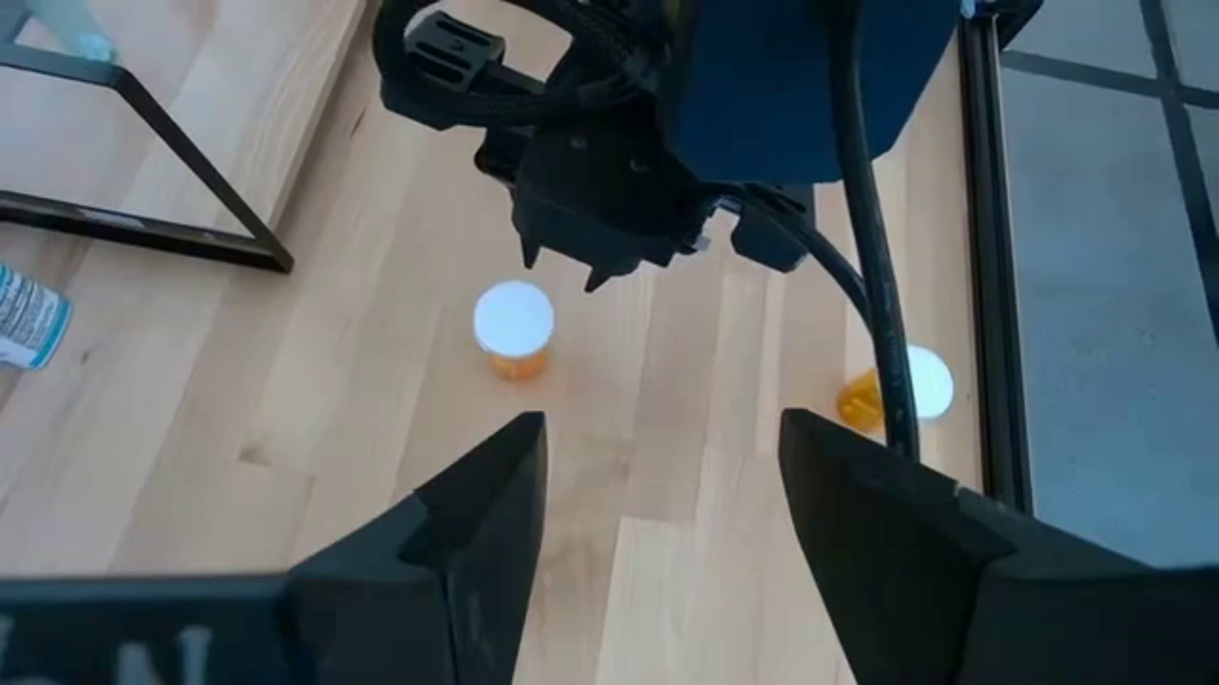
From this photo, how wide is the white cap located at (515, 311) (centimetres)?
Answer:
~4 centimetres.
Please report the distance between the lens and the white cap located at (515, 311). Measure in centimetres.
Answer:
~35 centimetres.
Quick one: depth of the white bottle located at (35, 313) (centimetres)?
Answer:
~36 centimetres.
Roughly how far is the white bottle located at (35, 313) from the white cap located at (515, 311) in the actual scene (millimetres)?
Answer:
~288 millimetres.
